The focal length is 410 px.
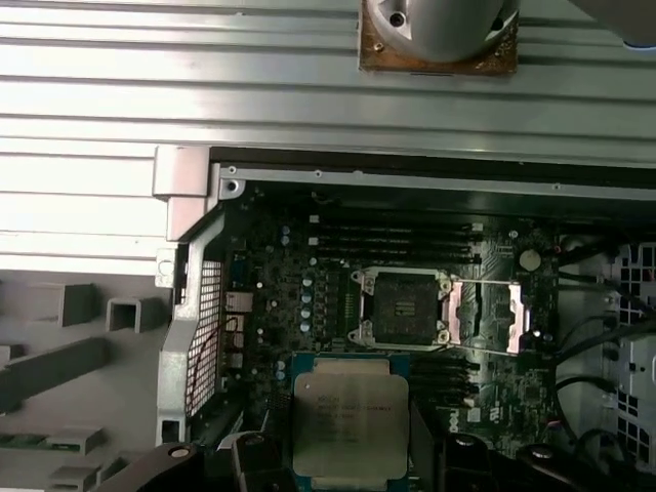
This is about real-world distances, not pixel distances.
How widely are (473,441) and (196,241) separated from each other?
0.191m

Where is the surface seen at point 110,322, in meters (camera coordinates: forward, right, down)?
(0.355, -0.190, 0.063)

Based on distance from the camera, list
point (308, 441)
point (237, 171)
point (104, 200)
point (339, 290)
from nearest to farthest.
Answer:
point (308, 441) → point (237, 171) → point (339, 290) → point (104, 200)

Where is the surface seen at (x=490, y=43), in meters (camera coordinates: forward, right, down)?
(0.390, 0.159, -0.200)

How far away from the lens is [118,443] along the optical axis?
389 millimetres

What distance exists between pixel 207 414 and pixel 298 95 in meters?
0.307

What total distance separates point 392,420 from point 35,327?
395 mm

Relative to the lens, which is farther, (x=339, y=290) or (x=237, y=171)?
(x=339, y=290)

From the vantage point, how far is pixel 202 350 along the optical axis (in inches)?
11.04

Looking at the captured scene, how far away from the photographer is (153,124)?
0.411m

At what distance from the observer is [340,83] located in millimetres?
412

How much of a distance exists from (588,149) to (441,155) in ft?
0.492

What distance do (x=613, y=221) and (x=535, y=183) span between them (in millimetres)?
204

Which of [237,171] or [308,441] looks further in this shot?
[237,171]

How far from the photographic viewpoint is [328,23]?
415 mm

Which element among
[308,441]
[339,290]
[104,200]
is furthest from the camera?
[104,200]

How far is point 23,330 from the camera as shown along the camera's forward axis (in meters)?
0.394

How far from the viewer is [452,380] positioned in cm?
37.2

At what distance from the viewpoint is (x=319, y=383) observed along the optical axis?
0.150 m

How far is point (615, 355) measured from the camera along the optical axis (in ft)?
1.270

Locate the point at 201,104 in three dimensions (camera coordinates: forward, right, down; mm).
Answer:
(412, -127, -149)

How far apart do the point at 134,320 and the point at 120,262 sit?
0.204 feet
